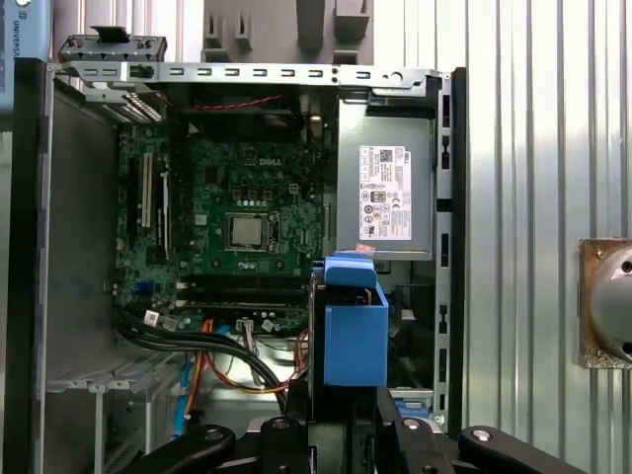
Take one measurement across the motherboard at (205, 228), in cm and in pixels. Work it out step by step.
True size ~ 23.9 cm
Edges: (117, 225), (320, 234)
Apparent size = sqrt((320 - 117)**2 + (234 - 225)**2) = 203 px
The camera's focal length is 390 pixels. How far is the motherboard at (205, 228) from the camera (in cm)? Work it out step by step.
Depth = focal length * true size / apparent size = 390 * 23.9 / 203 = 45.9 cm
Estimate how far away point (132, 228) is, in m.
0.45
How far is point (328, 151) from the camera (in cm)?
46.1
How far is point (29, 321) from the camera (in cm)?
30.1
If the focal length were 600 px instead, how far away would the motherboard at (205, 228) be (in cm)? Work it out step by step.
Depth = focal length * true size / apparent size = 600 * 23.9 / 203 = 70.6 cm
